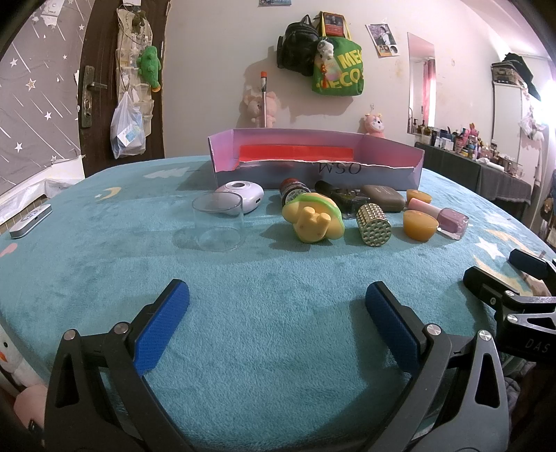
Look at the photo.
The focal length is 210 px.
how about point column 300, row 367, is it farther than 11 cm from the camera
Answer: No.
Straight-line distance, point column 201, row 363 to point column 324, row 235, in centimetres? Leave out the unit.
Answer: 11.2
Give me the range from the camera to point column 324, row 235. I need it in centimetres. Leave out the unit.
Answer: 14.8
